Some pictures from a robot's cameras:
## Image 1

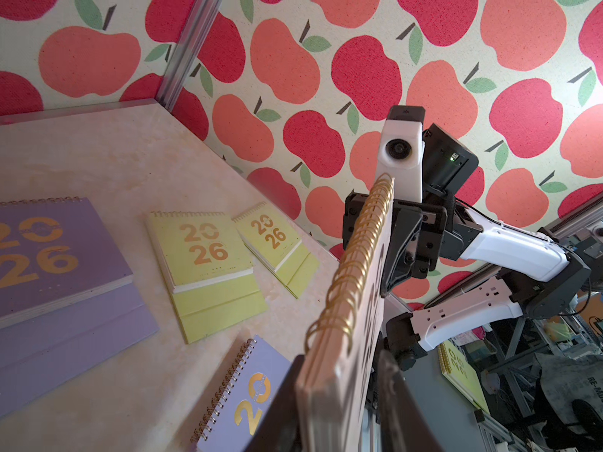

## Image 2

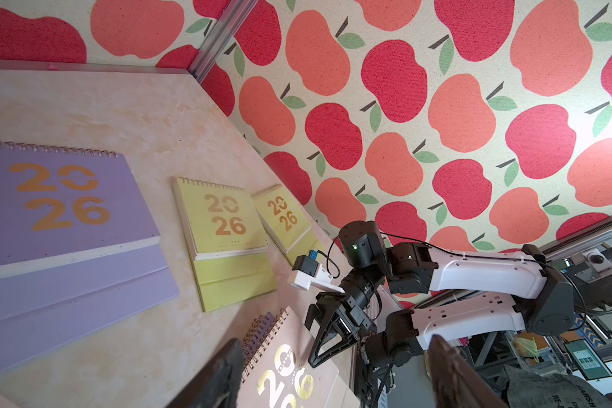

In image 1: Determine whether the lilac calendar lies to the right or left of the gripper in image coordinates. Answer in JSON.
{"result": "left"}

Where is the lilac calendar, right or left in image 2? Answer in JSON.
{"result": "left"}

